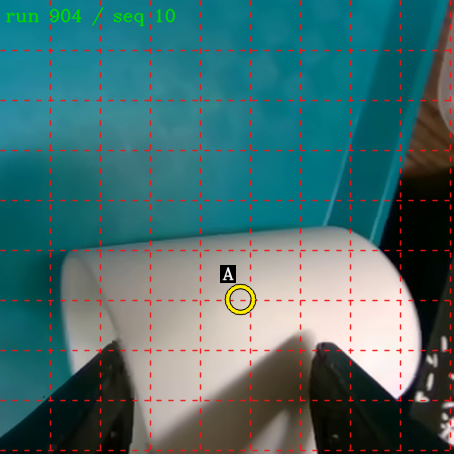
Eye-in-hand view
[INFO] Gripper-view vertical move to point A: Up
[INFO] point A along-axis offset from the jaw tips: 1.0 centimetres
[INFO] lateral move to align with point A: Right 0.4 centimetres
